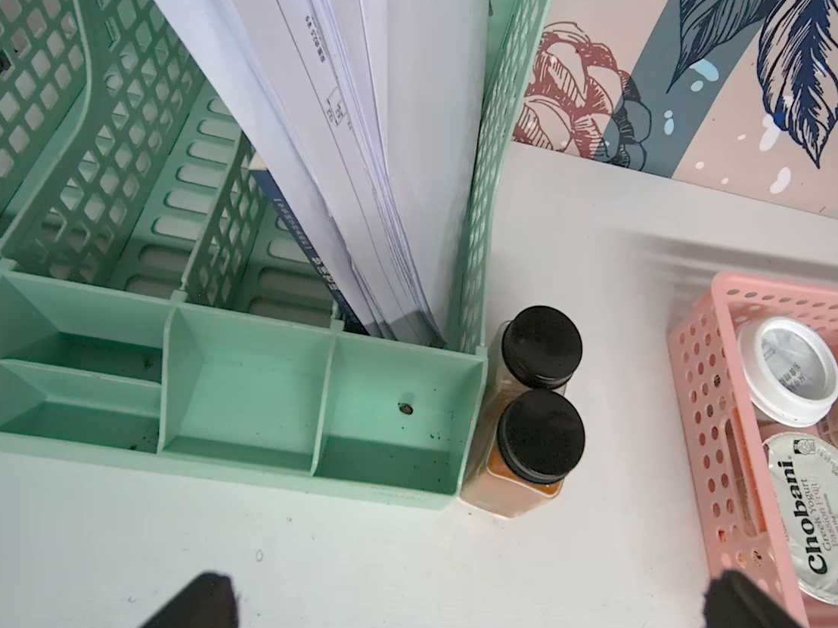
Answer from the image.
how far forward must the claw go to be level with the white-lidded jar at (790, 367)
Round it. Answer: 23 cm
how far left or right do the fingers have to go to be in line with the white-lidded jar at (790, 367)
Round it. Answer: 22 cm right
